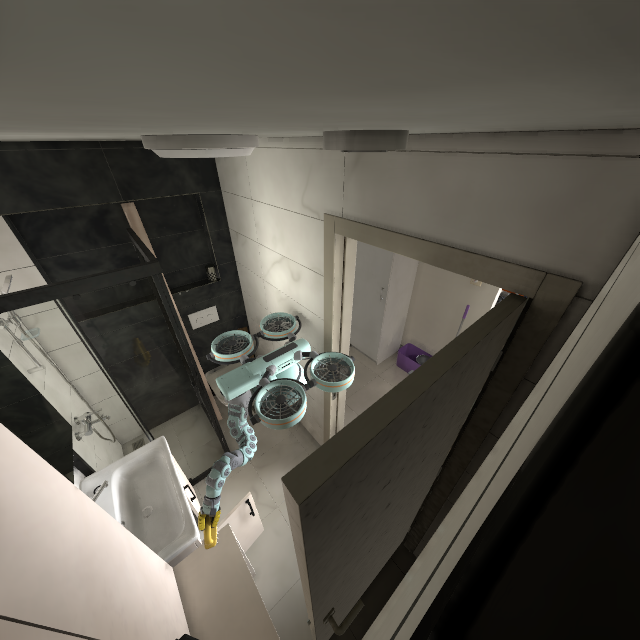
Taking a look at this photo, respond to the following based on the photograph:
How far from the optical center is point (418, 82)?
80mm

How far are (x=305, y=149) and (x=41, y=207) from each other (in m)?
1.600

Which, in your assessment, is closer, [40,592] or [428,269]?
[40,592]

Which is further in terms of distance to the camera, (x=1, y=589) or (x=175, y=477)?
(x=175, y=477)

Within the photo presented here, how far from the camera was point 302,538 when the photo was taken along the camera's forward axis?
390mm

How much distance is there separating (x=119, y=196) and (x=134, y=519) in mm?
1940

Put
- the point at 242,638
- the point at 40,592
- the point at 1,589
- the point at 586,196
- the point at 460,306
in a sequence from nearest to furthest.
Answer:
the point at 1,589
the point at 40,592
the point at 586,196
the point at 242,638
the point at 460,306

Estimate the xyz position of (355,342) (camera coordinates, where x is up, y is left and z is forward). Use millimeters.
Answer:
(-304, -479, 3501)

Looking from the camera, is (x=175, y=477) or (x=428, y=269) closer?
(x=175, y=477)

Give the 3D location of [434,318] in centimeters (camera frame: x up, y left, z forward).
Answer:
(1.7, -132.0, 299.1)

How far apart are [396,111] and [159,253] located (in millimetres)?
2406

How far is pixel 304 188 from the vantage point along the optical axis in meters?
1.296

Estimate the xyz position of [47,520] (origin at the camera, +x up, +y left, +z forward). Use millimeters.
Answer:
(-408, 555, 528)

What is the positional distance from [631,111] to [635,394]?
52.3 centimetres

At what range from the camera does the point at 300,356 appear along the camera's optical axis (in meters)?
1.460

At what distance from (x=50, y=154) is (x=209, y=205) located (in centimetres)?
88.4

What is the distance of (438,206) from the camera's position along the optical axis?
828 mm

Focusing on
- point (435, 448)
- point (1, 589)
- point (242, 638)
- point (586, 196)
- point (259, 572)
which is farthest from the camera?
point (259, 572)

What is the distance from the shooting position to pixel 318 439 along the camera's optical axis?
2470 millimetres

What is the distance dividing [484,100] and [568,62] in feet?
0.240

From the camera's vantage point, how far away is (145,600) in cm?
76.6

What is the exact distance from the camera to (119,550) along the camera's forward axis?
0.753m

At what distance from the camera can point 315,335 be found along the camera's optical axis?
1.765 m
